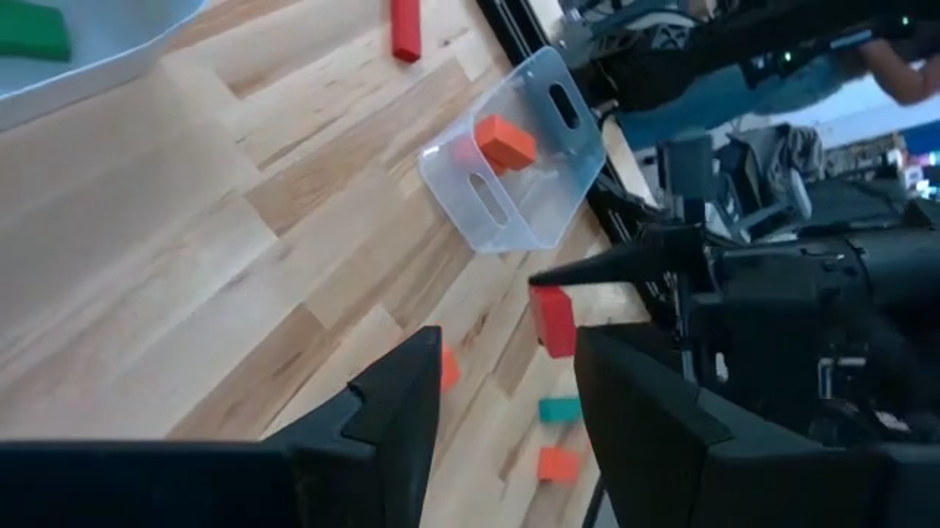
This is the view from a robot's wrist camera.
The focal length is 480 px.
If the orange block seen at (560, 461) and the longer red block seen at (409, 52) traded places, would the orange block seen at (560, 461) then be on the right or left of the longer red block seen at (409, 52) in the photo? left
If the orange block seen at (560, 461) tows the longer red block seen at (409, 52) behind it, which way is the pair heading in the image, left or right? right
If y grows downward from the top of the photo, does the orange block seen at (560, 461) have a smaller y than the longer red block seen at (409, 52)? no
